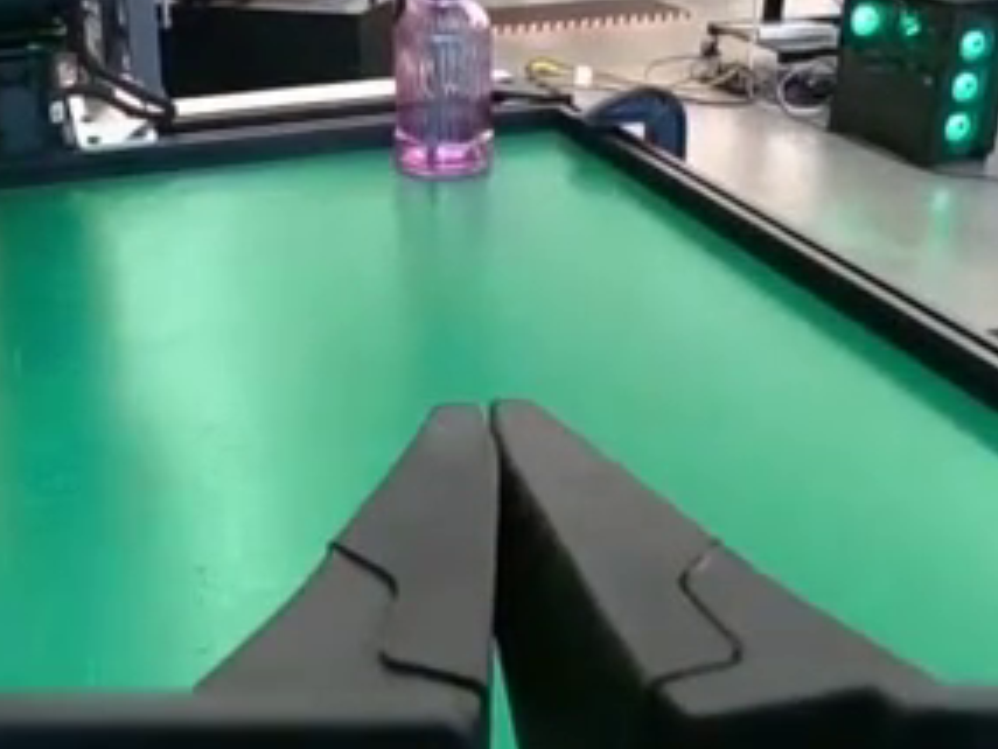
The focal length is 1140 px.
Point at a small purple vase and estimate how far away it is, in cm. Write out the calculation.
Pixel: (442, 40)
Endpoints: (397, 71), (488, 71)
Span in the image = 488 − 397 = 91 px
Physical span ≈ 5.7 cm
Depth = focal length × physical span / span in the image = 1140 × 5.7 / 91 = 71.4 cm
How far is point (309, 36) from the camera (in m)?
3.068
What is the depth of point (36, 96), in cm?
73.4
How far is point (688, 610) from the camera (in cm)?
6.6
